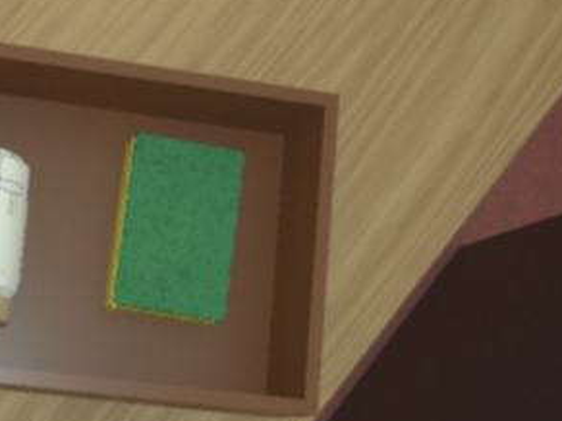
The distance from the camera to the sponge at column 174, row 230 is 74.5 centimetres.
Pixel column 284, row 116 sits 77.4 centimetres from the camera.
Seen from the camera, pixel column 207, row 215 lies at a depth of 75.4 centimetres.
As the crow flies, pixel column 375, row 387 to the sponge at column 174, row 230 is 98.6 centimetres.
